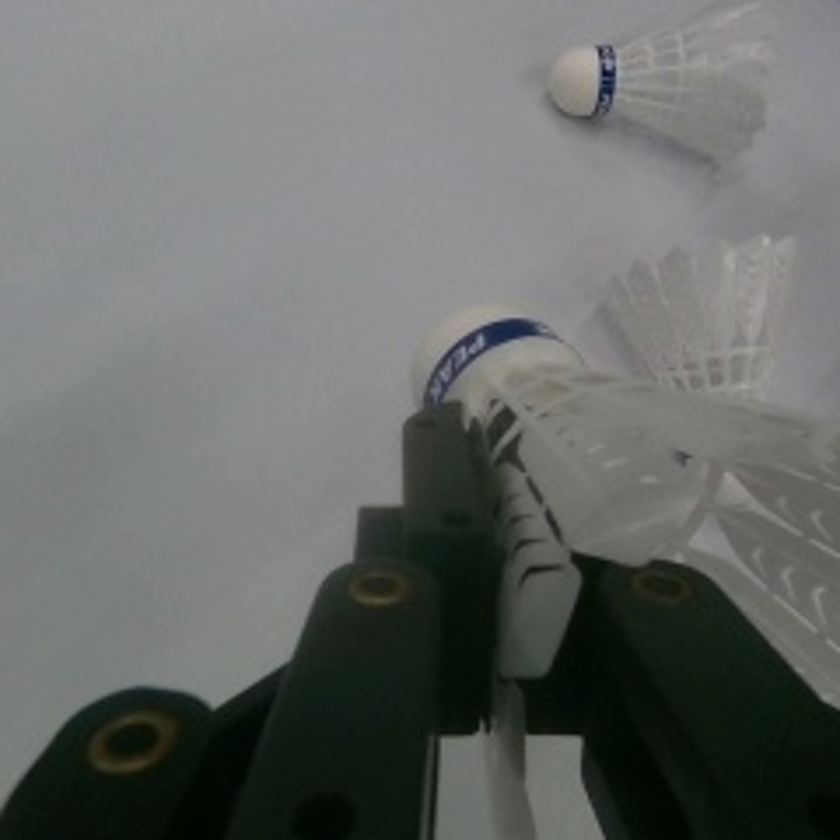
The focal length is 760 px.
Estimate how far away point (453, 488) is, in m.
0.083
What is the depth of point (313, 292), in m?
0.244
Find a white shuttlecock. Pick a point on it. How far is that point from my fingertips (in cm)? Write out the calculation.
Where the fingertips would meet: at (468, 471), depth: about 11.4 cm
White shuttlecock: at (677, 78), depth: about 29.1 cm
Ahead = object depth - fingertip depth = 29.1 - 11.4 = 17.7 cm
Right of the fingertips: about 9.6 cm
Down from the fingertips: about -13.9 cm
Distance = sqrt(ahead^2 + right^2 + down^2) = sqrt(17.7^2 + 9.6^2 + (-13.9)^2) = 24.5 cm
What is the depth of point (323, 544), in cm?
21.1
